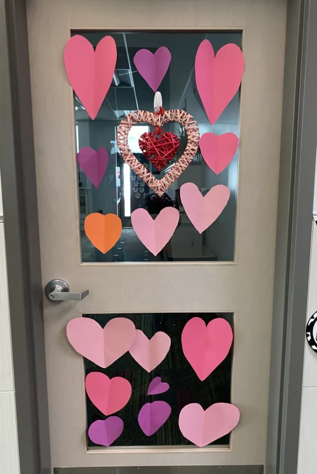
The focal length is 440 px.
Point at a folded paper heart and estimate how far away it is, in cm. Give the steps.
Location: (101, 338)
Endpoints: (67, 336), (133, 341)
Size in pixels = sqrt((133 - 67)**2 + (341 - 336)**2) = 66 px
Actual size ~ 26.3 cm
Depth = focal length * actual size / size in pixels = 440 * 26.3 / 66 = 175.3 cm
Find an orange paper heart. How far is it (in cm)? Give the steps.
Location: (103, 230)
Endpoints: (92, 212), (112, 246)
Size in pixels = sqrt((112 - 92)**2 + (246 - 212)**2) = 39 px
Actual size ~ 15.2 cm
Depth = focal length * actual size / size in pixels = 440 * 15.2 / 39 = 171.5 cm
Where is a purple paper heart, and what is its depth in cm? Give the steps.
Location: (152, 65)
Endpoints: (151, 88), (157, 49)
Size in pixels = sqrt((157 - 151)**2 + (88 - 49)**2) = 39 px
Actual size ~ 14.6 cm
Depth = focal length * actual size / size in pixels = 440 * 14.6 / 39 = 164.7 cm
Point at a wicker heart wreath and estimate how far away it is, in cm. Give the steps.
Location: (158, 123)
Endpoints: (156, 113), (162, 195)
Size in pixels = sqrt((162 - 156)**2 + (195 - 113)**2) = 82 px
Actual size ~ 30.7 cm
Depth = focal length * actual size / size in pixels = 440 * 30.7 / 82 = 164.7 cm
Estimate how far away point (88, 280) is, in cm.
170.4
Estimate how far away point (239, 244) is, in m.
1.697
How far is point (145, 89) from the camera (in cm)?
162.9
